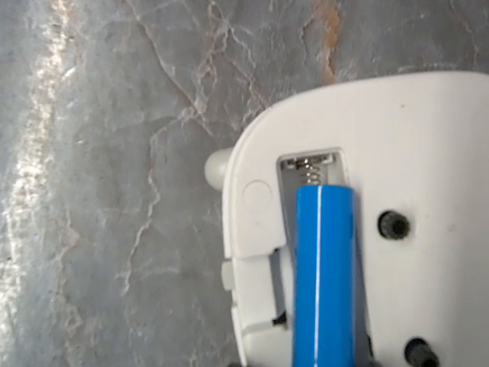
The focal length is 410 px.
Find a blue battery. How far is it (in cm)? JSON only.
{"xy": [323, 307], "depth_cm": 8.3}
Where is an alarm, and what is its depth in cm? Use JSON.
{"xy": [473, 243], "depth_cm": 9.3}
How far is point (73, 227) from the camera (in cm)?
13.0
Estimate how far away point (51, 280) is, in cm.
12.8
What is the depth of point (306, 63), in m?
0.14
